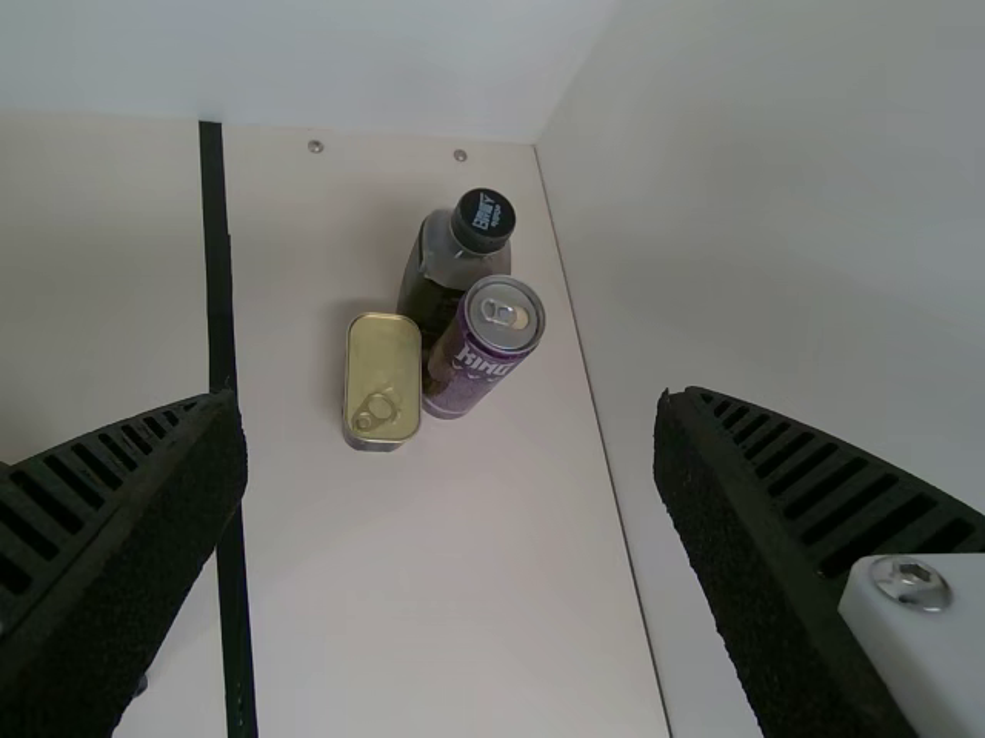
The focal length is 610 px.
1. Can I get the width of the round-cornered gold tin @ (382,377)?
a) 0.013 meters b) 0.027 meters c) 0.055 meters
c)
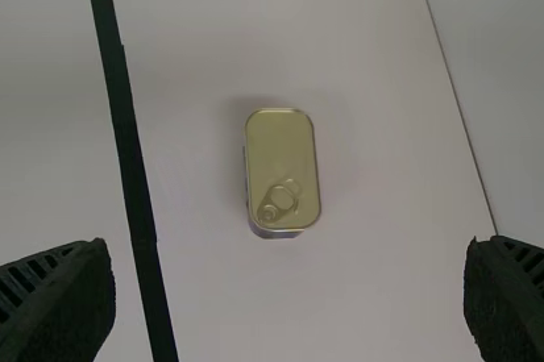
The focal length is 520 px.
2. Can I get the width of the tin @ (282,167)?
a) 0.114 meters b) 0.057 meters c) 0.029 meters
b)
